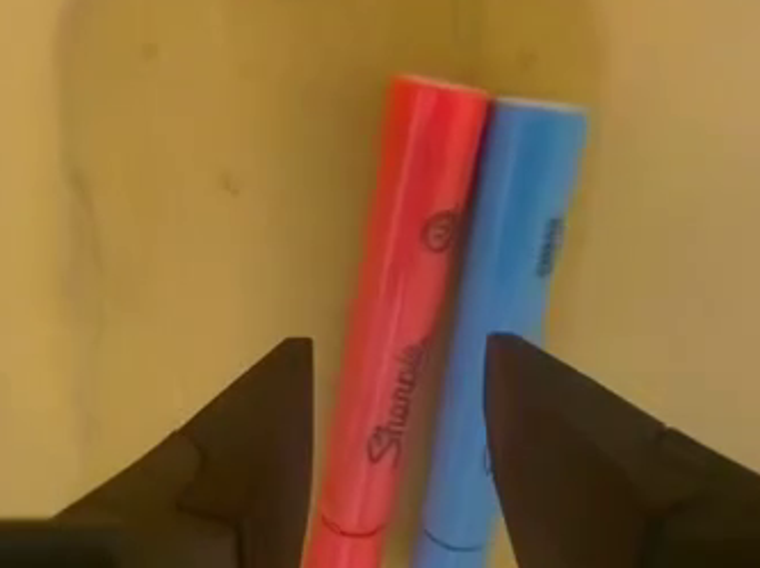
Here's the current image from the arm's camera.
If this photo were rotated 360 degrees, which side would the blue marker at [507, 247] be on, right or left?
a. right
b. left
a
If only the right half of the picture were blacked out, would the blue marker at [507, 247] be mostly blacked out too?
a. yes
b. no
a
